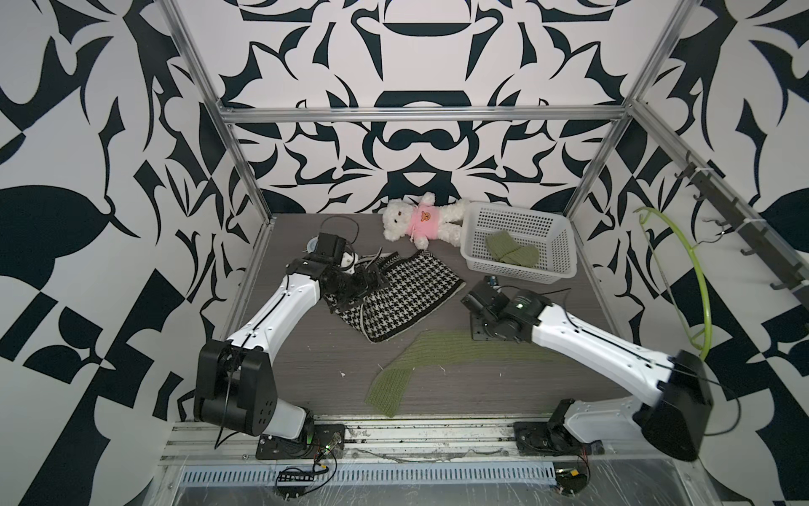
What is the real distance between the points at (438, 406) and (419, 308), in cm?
26.9
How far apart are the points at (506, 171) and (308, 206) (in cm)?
75.0
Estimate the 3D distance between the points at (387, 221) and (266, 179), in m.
0.453
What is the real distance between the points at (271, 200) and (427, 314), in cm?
72.3
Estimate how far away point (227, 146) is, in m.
0.996
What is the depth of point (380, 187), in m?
1.169
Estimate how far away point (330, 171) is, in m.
1.110
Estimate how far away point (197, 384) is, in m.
0.435
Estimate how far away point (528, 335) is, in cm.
54.3
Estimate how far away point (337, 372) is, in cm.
86.1
